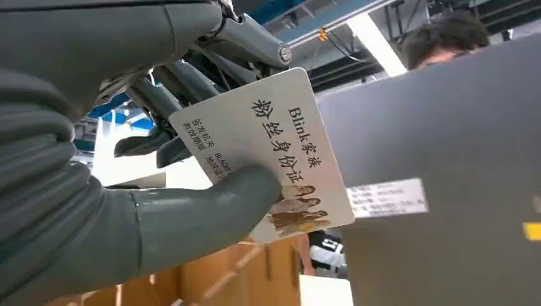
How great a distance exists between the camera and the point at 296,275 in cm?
21.5

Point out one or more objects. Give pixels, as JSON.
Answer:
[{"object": "grey laptop lid", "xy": [446, 159]}, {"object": "white card", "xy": [281, 141]}]
